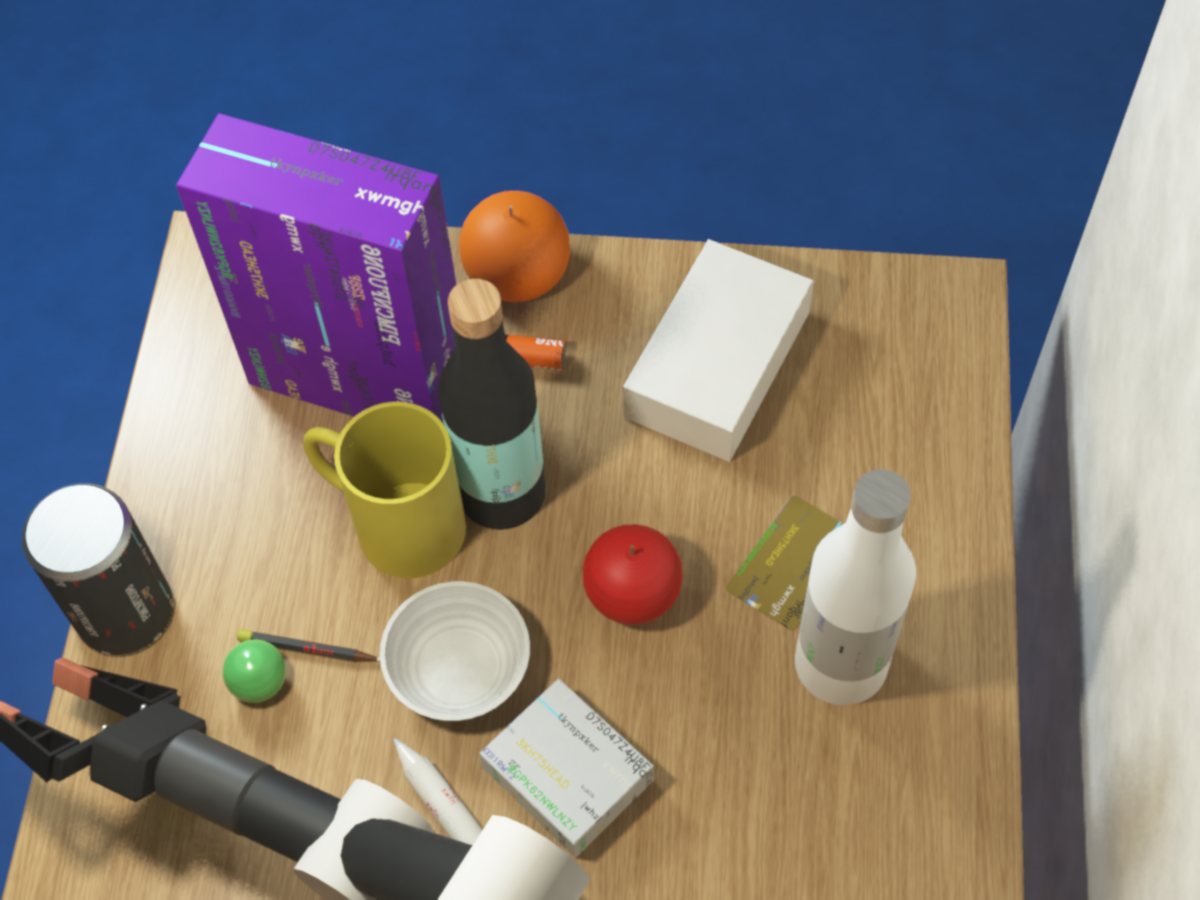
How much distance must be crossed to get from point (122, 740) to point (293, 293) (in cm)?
30.3

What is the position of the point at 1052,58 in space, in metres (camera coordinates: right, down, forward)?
(0.558, -0.482, 2.231)

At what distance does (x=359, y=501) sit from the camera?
3.684 feet

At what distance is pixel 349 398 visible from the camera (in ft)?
4.085

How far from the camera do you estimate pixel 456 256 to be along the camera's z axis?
1334 millimetres

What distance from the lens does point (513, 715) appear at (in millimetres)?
1157

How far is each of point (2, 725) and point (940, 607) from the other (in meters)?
0.587

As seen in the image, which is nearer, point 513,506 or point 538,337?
point 513,506

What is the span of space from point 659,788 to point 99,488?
0.392m

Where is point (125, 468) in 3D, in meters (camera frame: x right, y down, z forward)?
(-0.328, 0.013, 1.252)

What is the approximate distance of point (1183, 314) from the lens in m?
1.009

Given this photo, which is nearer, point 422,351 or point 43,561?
point 43,561

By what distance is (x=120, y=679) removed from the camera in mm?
1095

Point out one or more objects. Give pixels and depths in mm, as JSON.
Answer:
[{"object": "box", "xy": [717, 350], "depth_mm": 1238}, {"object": "bottle", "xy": [491, 413], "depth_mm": 1095}]

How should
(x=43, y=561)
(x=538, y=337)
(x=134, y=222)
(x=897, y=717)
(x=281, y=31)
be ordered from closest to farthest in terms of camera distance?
(x=43, y=561) < (x=897, y=717) < (x=538, y=337) < (x=134, y=222) < (x=281, y=31)

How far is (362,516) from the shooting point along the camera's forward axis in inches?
44.97

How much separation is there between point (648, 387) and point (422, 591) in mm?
207

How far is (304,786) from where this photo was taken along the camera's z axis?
3.275ft
